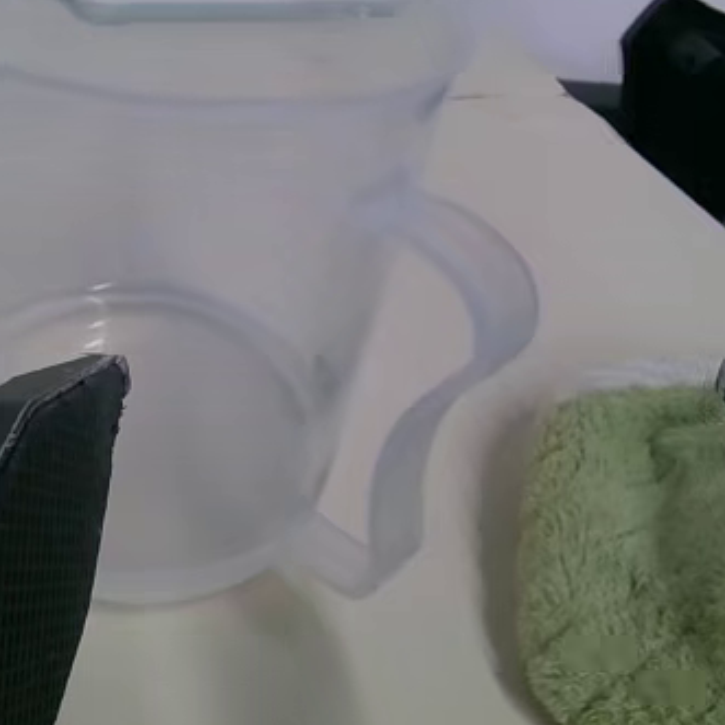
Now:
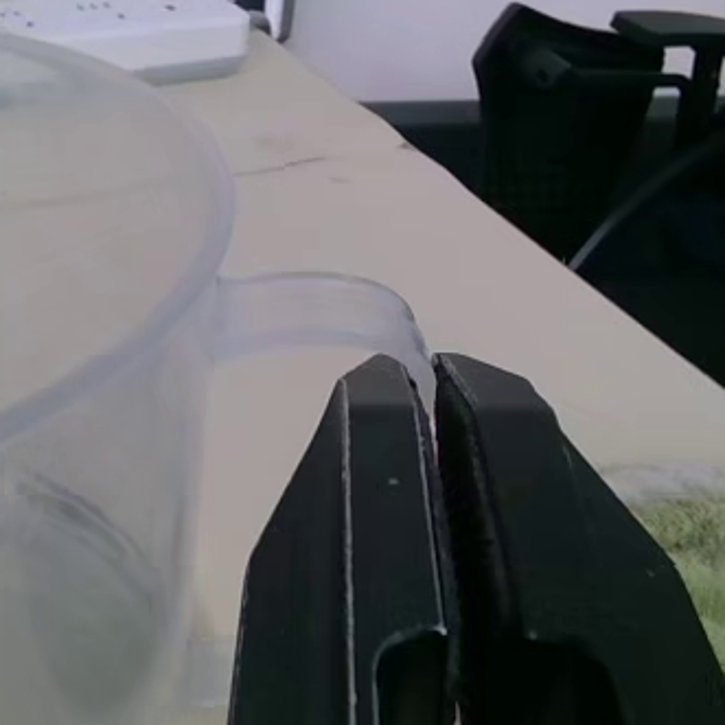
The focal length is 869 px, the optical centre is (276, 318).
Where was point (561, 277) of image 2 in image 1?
[701, 218]
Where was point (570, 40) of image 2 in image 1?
[724, 29]
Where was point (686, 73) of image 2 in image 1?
out of view
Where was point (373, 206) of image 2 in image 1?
[534, 139]
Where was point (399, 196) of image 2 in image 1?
[557, 134]
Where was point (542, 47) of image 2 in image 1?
[693, 33]
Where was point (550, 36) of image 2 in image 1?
[704, 23]
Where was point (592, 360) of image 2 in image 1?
[723, 284]
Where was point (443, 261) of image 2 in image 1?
[594, 190]
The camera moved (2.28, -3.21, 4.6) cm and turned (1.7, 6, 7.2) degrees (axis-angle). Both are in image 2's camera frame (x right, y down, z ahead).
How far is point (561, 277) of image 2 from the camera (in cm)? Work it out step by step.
Match in image 1: (701, 218)
Lens distortion: small
Corrected for the turn = (701, 218) rotated by (-1.7, -6, -7.2) degrees = (579, 203)
Disparity in y = 203 - 277 = -74 px
Pixels from centre = 203 - 318 = -115 px
Depth = (focal length · move down - pixels from centre · move ahead) / disparity = (869 · (-3.21) - (-115) · 4.6) / (-74) = (-2789.49 - (-529)) / (-74) = -2260.49 / (-74) = 30.5 cm
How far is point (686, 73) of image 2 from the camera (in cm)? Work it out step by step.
Match in image 1: out of view, so can't triangulate
Depth ≈ 86.6 cm
